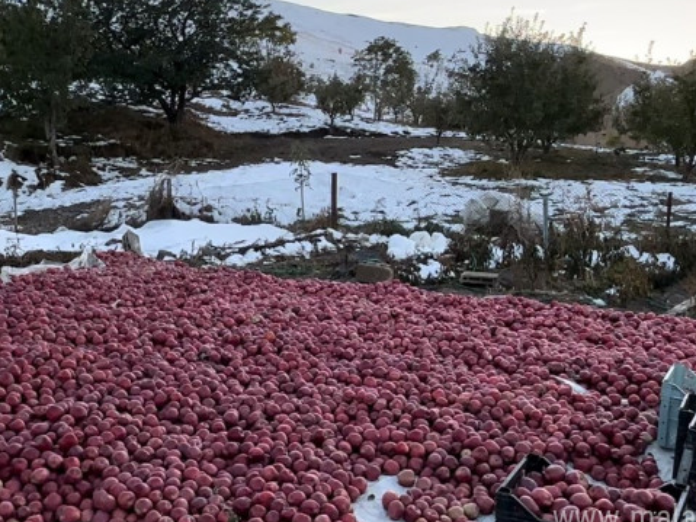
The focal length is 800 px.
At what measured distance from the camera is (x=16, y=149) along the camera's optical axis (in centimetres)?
1871

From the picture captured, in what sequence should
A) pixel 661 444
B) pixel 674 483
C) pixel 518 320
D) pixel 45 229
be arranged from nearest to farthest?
pixel 674 483 < pixel 661 444 < pixel 518 320 < pixel 45 229

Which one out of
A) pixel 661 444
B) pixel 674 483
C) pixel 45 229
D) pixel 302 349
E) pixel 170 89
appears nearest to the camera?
pixel 674 483

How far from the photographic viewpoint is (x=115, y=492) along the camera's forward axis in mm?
2931

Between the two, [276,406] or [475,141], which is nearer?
[276,406]

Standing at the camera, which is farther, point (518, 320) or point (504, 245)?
point (504, 245)

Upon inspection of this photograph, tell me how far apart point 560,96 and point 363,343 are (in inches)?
606

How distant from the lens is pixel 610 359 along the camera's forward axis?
469cm

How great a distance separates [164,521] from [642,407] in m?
2.45

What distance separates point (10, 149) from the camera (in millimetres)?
18654

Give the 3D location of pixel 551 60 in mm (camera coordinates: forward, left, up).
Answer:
(18993, -4752, 4710)

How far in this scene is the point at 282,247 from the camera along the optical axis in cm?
888

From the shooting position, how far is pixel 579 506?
272 centimetres

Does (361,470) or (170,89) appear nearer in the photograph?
(361,470)

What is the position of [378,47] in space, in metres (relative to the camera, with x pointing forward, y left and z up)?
(37.85, -1.42, 10.12)

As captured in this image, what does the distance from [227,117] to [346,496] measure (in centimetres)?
2683

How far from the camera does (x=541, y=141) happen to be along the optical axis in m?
20.7

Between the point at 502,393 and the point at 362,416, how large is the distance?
778 millimetres

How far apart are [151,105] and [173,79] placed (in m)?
2.04

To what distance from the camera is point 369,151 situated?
21825 millimetres

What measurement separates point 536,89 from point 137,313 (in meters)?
14.6

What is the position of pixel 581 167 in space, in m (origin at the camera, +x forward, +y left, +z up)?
(19.74, -5.65, 2.26)

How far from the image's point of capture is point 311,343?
481 cm
